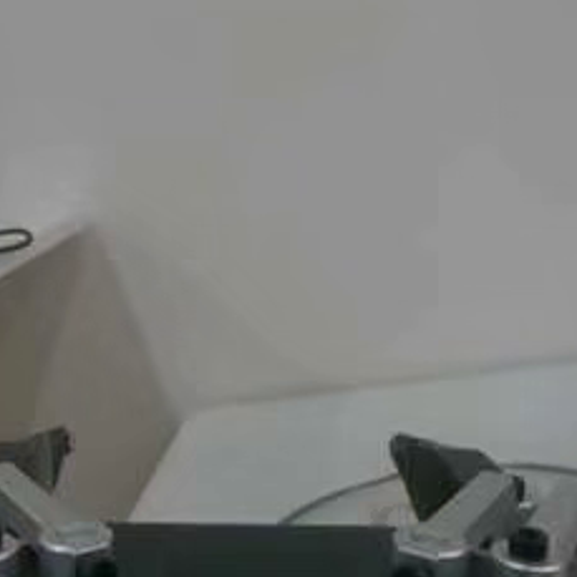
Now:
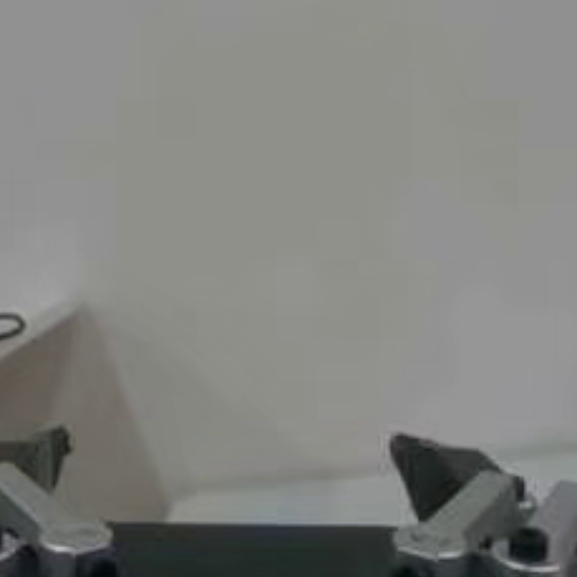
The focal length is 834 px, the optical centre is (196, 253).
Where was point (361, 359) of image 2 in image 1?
[367, 271]
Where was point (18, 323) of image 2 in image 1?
[26, 237]
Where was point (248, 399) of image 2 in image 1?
[255, 313]
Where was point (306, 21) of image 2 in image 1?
out of view
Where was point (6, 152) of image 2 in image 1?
[7, 71]
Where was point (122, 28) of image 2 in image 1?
out of view
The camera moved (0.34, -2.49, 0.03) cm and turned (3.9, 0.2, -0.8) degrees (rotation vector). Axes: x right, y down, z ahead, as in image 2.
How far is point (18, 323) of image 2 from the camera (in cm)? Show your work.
In image 1: (26, 237)
Lens distortion: small
With the camera's turn undone = (26, 237) rotated by (-3.9, -0.2, 0.8) degrees = (23, 291)
Disparity in y = 291 - 323 = -32 px
Pixels from centre = 291 - 253 = 38 px
Depth = (focal length · move down - pixels from centre · move ahead) / disparity = (834 · (-2.49) - 38 · 0.03) / (-32) = (-2076.66 - 1.14) / (-32) = -2077.8 / (-32) = 64.9 cm
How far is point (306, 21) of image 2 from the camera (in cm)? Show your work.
In image 1: out of view, so can't triangulate
Depth by eye ≈ 72.2 cm
